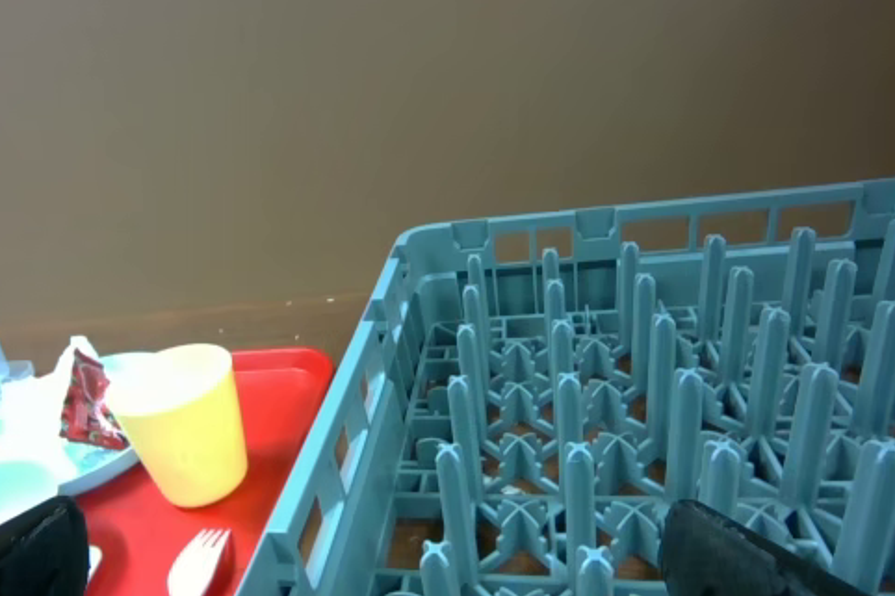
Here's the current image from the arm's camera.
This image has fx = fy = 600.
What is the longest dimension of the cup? ~10.1 cm
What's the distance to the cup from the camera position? ~34.3 cm
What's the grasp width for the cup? ~6.8 cm
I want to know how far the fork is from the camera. ~32.1 cm
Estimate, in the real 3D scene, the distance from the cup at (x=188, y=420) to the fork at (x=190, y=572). ~8.1 cm
